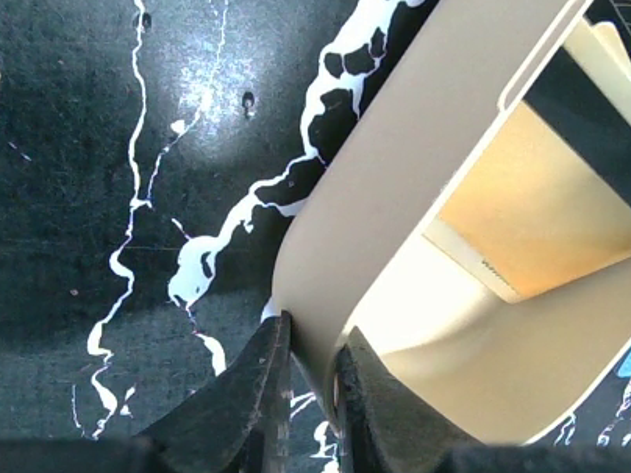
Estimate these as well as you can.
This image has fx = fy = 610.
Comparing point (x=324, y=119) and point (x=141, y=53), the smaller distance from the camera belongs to point (x=141, y=53).
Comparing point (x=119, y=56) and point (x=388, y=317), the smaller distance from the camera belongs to point (x=119, y=56).
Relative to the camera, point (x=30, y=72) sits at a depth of 116 millimetres.
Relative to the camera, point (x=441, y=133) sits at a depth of 119 millimetres.
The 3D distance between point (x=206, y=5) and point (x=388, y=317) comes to 102 millimetres.
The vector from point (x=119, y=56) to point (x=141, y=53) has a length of 4 millimetres.
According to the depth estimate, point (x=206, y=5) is 123 millimetres from the camera.
